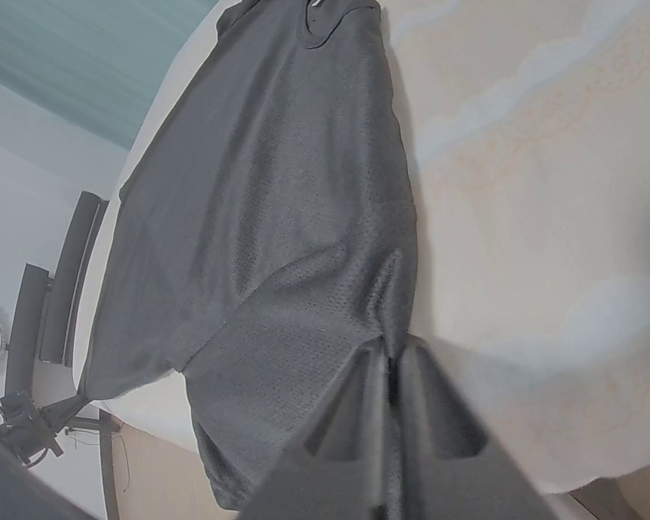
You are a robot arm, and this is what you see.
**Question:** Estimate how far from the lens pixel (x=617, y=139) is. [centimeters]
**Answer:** Approx. 5.4 cm.

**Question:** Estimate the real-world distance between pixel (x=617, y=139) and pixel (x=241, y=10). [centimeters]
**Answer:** Approx. 46.8 cm.

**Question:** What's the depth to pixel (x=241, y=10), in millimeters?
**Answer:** Approx. 336 mm.

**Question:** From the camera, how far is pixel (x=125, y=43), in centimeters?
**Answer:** Approx. 145.8 cm.

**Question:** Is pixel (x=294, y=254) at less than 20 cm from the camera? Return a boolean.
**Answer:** True

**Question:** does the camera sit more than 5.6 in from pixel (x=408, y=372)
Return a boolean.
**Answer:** False

